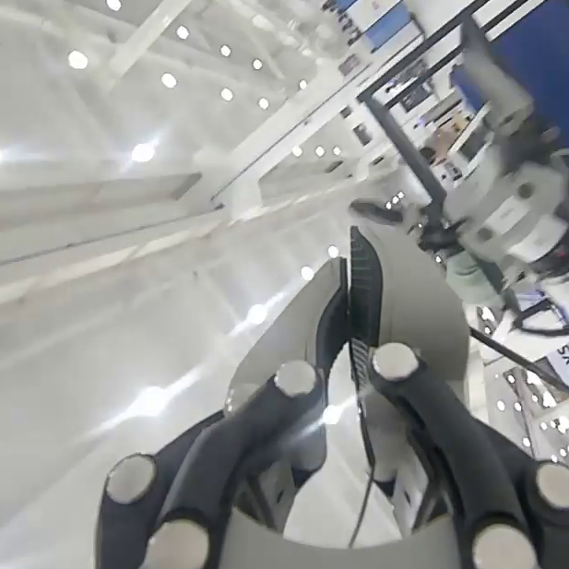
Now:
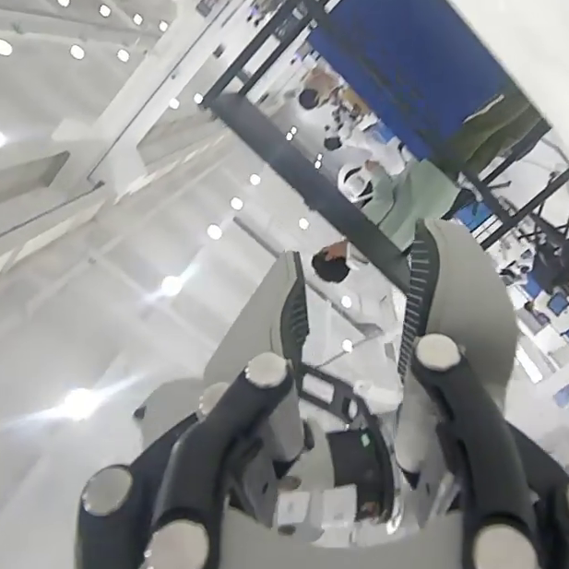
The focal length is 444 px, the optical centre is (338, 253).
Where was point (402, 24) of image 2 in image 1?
[545, 73]
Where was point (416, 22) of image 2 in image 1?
[559, 73]
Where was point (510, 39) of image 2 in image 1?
out of view
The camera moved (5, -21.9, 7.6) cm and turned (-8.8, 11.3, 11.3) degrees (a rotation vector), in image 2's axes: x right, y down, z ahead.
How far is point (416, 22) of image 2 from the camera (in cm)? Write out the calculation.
Match in image 1: (559, 73)
Lens distortion: small
Corrected for the turn = (559, 73) rotated by (8.8, -11.3, -11.3) degrees = (426, -29)
Shift in y = -29 - 22 = -51 px
Pixels from centre = -29 - 253 = -282 px
Depth = (focal length * move down - pixels from centre * move ahead) / shift = (444 * (-21.9) - (-282) * 7.6) / (-51) = (-9723.6 - (-2143.2)) / (-51) = -7580.4 / (-51) = 148.6 cm
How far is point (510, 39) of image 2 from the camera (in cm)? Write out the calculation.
Match in image 1: out of view, so can't triangulate
Depth ≈ 42.2 cm
